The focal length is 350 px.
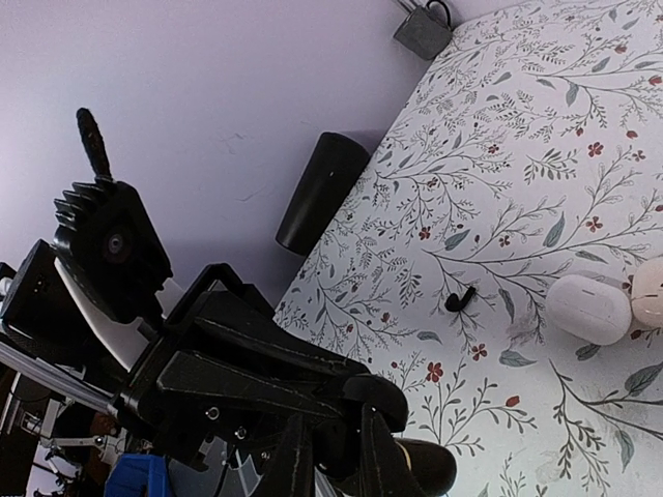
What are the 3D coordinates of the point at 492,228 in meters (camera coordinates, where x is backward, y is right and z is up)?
(-0.315, 0.153, 0.017)

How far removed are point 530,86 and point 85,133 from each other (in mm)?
443

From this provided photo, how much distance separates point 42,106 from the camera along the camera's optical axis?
1.395 feet

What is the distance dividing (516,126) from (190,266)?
56.0 centimetres

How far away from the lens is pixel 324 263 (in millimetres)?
542

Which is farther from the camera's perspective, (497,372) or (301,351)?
(497,372)

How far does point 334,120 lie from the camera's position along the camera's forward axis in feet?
2.097

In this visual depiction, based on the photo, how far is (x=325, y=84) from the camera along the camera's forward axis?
0.616 metres

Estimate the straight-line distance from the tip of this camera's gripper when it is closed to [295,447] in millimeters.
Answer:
23

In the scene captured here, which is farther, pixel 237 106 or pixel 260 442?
pixel 237 106

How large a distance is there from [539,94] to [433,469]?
0.405 m

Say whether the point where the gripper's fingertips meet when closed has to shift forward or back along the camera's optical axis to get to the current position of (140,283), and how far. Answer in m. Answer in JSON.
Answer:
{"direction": "forward", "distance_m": 0.029}

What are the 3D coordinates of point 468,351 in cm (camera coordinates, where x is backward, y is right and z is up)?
(-27.1, 11.3, -8.7)

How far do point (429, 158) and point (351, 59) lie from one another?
30.8 cm

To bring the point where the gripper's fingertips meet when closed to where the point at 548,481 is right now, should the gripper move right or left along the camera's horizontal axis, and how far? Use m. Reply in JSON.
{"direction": "right", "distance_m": 0.138}

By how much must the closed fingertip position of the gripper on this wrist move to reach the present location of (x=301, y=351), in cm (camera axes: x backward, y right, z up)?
(-4.1, -1.3, 1.1)

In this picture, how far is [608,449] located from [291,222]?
0.536m

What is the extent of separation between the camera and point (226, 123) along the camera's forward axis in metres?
0.568

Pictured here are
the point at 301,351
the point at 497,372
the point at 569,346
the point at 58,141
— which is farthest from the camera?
the point at 58,141

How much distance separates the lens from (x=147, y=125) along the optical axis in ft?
1.689

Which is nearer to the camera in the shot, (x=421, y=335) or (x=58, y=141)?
(x=421, y=335)

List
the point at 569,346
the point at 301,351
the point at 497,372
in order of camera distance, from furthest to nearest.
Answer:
the point at 497,372, the point at 569,346, the point at 301,351

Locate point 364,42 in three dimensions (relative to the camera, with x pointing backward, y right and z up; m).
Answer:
(-0.620, 0.062, 0.403)

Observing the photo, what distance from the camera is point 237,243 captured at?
24.79 inches

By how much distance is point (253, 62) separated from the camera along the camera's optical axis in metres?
0.553

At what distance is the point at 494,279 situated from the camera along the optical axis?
0.938 ft

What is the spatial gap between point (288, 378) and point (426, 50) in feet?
2.235
